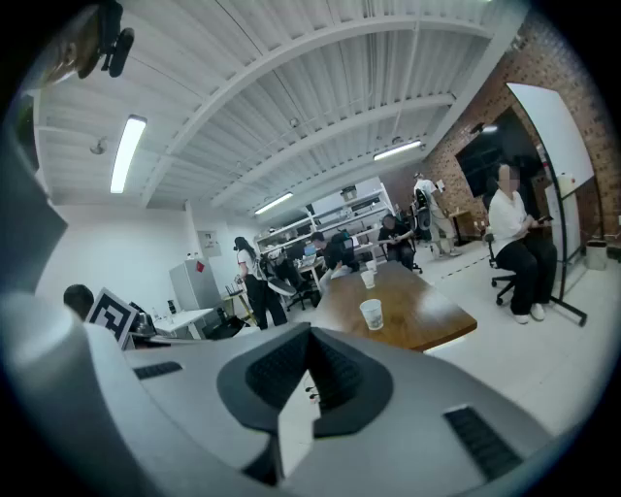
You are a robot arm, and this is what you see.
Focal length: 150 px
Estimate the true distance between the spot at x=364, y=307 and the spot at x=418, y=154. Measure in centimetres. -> 499.3 cm
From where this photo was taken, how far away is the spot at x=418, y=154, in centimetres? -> 325.8 cm
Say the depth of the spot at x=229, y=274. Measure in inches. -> 116.3 in
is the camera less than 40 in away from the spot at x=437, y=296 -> yes
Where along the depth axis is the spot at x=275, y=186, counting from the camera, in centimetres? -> 363.3 cm
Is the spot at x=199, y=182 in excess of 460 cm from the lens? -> no
